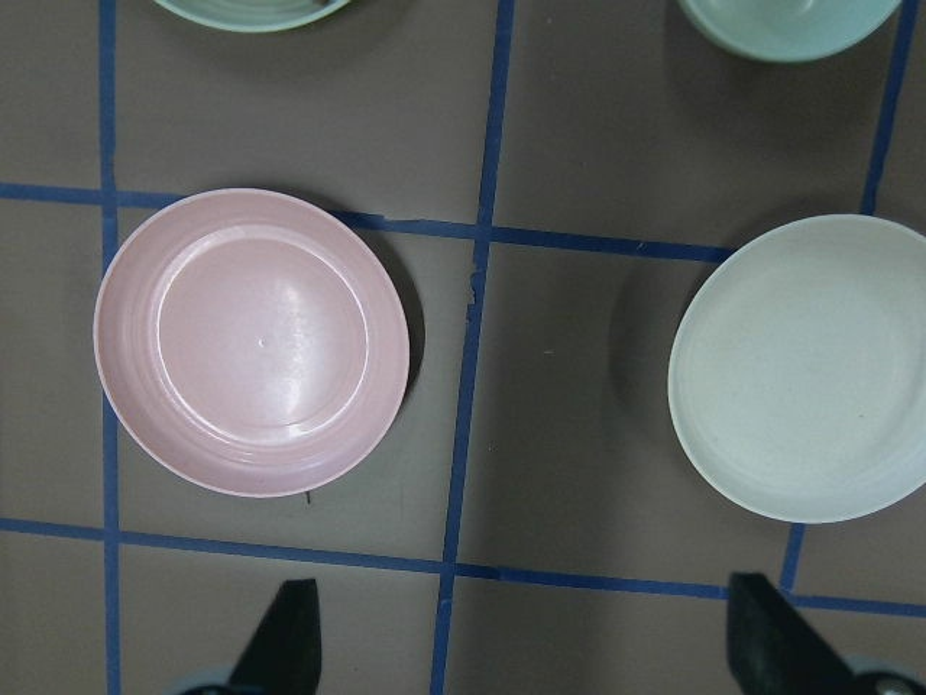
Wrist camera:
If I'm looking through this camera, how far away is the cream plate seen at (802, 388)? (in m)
0.447 m
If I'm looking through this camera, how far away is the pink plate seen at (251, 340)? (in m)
0.453 m
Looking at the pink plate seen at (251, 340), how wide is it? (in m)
0.200 m
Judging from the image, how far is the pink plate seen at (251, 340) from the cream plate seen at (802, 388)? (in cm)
37.1 cm
